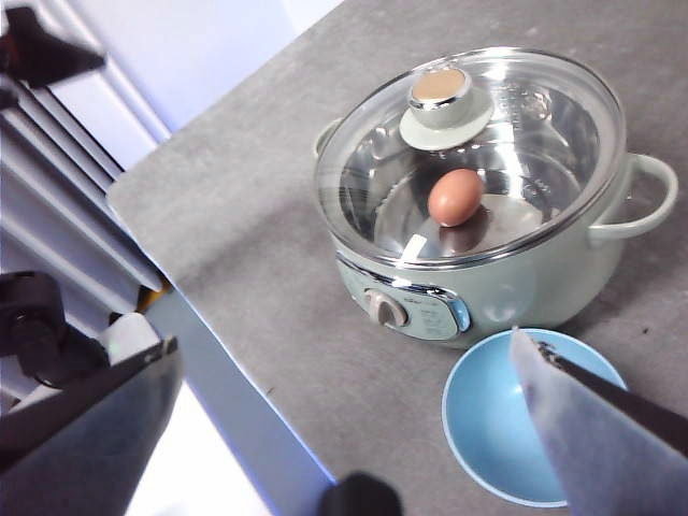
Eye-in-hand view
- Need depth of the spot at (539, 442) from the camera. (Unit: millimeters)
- About 81 mm.
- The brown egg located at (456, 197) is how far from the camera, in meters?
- 0.422 m or so.
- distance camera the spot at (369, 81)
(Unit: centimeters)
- Maybe 74.8 cm.
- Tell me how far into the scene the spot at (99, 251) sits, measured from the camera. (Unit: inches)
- About 66.4 in.
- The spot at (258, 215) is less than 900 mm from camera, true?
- yep
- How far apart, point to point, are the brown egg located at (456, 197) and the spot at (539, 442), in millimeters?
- approx 355 mm
